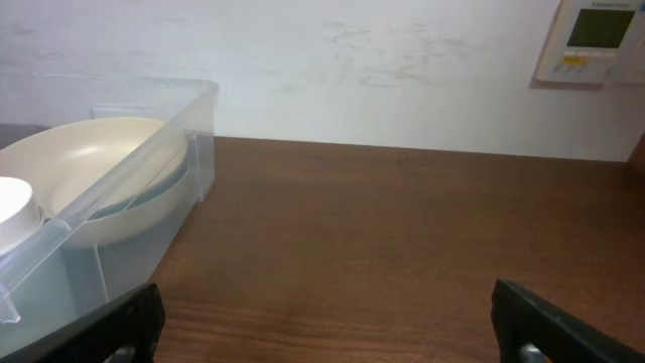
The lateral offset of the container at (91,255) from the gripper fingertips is 6.1 in left.
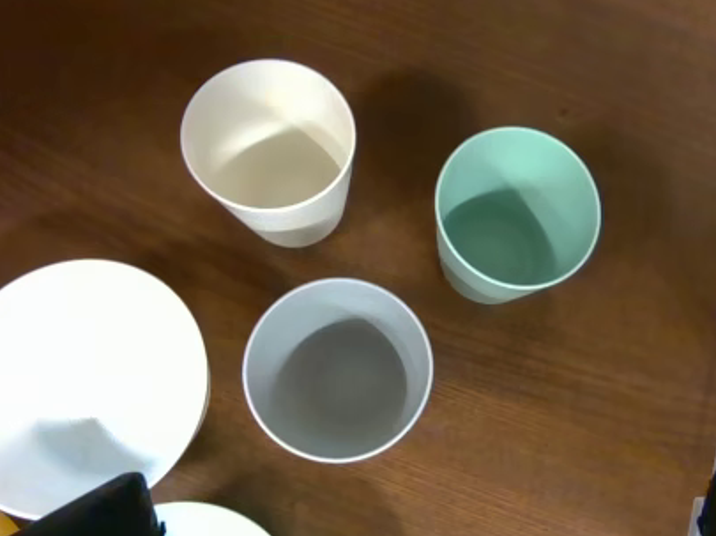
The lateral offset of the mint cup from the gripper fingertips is 1.7 in right.
